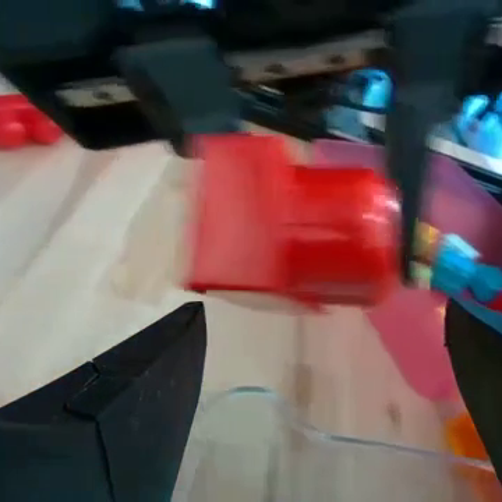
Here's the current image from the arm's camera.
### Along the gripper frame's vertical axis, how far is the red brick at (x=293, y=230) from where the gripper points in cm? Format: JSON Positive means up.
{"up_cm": 2.8}

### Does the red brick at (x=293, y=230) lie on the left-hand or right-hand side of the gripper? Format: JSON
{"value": "left"}

